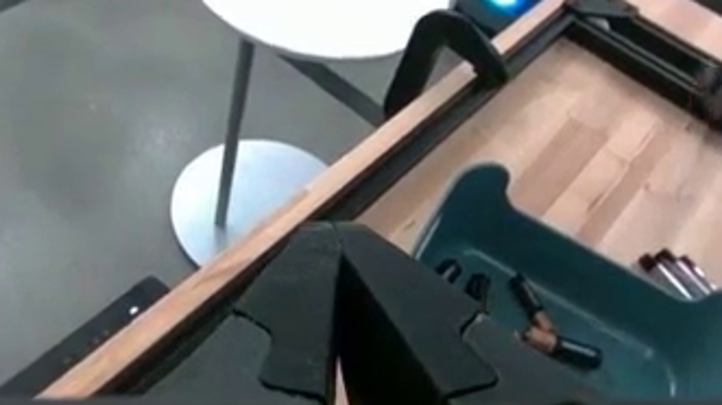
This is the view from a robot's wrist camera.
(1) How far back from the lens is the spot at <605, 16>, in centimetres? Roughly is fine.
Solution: 73 centimetres.
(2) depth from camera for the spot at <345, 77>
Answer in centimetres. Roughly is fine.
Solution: 189 centimetres.
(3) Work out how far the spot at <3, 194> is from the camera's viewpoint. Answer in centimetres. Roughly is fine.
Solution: 143 centimetres.
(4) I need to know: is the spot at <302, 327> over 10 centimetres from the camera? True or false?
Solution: False.
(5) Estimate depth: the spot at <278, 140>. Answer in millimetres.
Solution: 1706 millimetres.
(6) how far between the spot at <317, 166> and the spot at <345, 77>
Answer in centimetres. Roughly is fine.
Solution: 39 centimetres.
